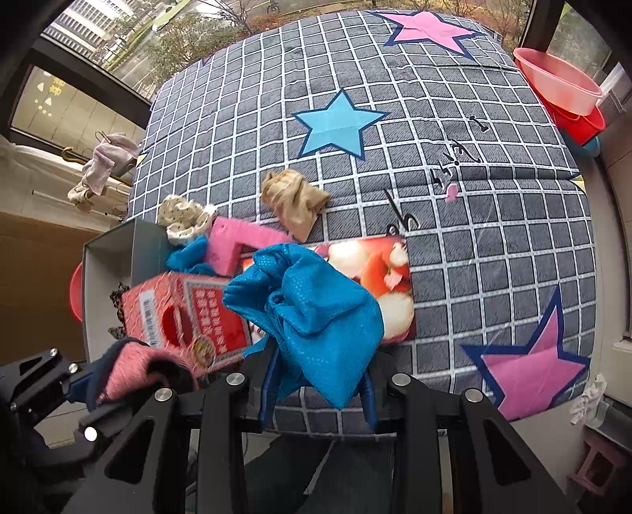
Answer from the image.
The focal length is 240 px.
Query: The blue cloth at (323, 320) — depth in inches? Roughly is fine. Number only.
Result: 3
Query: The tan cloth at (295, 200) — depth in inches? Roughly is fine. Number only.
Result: 10
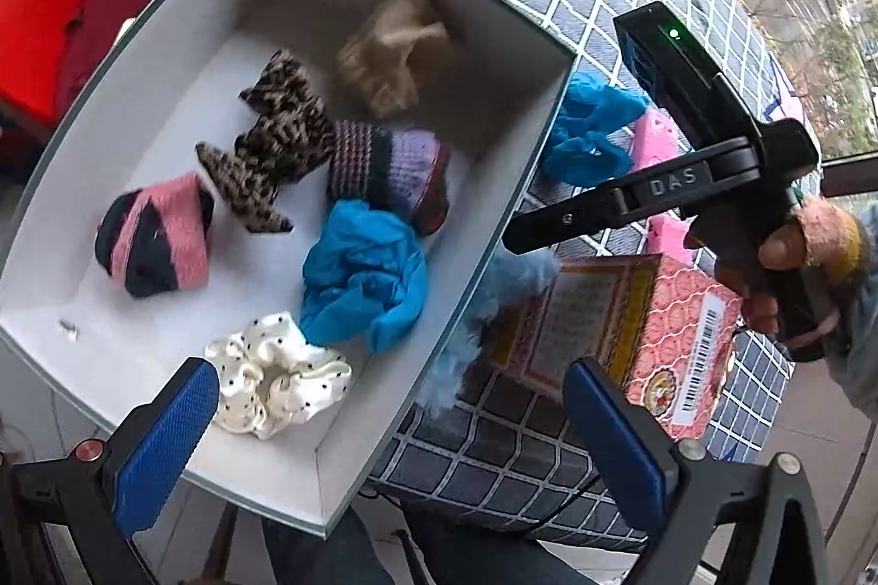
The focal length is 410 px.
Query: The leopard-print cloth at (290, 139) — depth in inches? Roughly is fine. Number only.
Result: 8
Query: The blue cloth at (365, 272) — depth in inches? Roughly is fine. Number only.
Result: 8
